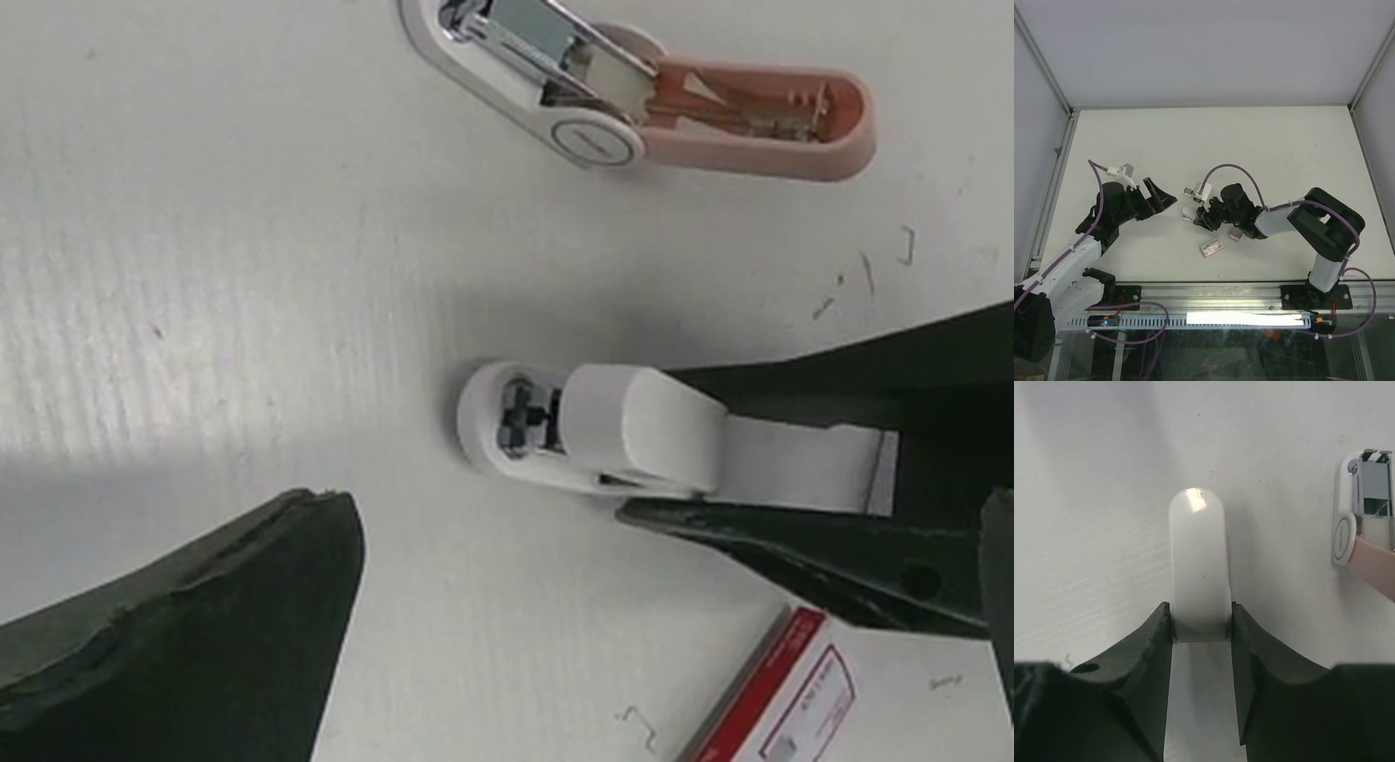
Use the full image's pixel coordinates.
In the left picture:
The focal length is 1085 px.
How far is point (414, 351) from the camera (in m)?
0.243
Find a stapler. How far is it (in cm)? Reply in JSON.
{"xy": [602, 431], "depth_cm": 22.4}
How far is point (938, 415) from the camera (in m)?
0.259
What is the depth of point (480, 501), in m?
0.255
